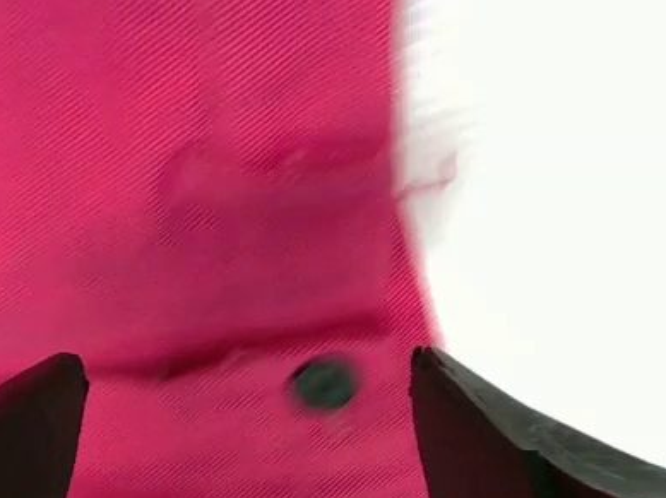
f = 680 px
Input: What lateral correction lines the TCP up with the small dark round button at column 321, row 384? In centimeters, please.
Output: 2.1 centimeters to the right.
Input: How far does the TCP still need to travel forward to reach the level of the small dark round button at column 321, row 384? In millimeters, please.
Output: 26 millimeters.
